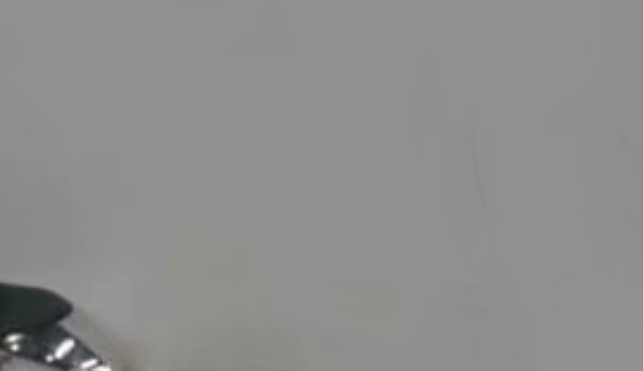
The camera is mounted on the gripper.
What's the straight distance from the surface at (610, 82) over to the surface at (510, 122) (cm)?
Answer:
About 8.7 cm.
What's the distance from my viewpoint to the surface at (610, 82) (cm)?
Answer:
About 66.4 cm.
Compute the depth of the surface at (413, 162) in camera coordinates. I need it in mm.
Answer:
About 697 mm.
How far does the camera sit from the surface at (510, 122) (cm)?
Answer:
About 68.0 cm.
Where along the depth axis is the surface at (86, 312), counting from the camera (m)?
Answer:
About 0.757 m.
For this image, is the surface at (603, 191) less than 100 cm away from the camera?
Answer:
Yes.
